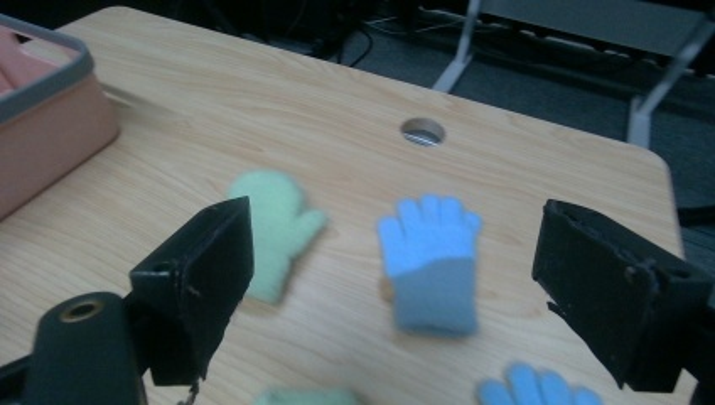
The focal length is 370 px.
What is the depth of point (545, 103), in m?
1.51
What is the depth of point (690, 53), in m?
1.22
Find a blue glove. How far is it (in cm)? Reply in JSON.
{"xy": [427, 237], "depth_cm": 30.1}
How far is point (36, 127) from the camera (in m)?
0.30
